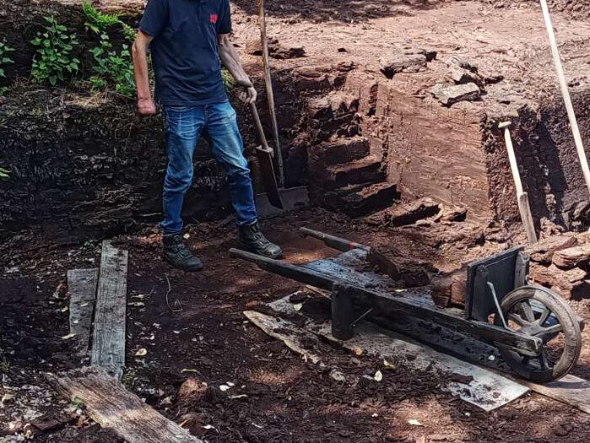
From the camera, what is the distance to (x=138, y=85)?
5.55m

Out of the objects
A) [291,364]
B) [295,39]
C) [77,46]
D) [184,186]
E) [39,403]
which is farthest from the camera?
[295,39]

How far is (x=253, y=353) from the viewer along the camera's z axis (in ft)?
16.3

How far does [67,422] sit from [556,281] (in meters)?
3.31

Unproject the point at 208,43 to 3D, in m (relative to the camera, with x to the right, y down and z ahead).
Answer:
(-0.54, -1.11, 5.64)

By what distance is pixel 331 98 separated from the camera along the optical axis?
734 cm

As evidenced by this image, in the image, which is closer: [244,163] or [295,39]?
[244,163]

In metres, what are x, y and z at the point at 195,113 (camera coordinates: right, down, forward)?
(-0.63, -0.69, 5.75)

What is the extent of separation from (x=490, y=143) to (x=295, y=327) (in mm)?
2228

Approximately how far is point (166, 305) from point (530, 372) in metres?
2.19

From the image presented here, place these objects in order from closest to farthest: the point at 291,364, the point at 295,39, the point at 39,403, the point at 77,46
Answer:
the point at 39,403 → the point at 291,364 → the point at 77,46 → the point at 295,39

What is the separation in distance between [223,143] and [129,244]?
42.2 inches

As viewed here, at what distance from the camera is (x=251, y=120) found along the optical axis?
276 inches

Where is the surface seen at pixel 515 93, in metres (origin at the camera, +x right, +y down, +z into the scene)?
(1.71, -1.00, 6.91)

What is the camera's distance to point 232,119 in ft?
19.4

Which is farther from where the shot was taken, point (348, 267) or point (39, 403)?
point (348, 267)

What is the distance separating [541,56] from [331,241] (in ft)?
10.2

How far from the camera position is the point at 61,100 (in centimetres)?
655

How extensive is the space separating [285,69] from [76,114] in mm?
1839

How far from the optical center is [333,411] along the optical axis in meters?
4.45

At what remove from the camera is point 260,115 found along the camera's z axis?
7155 millimetres

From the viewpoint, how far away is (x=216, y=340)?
16.6 ft

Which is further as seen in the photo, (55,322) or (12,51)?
(12,51)
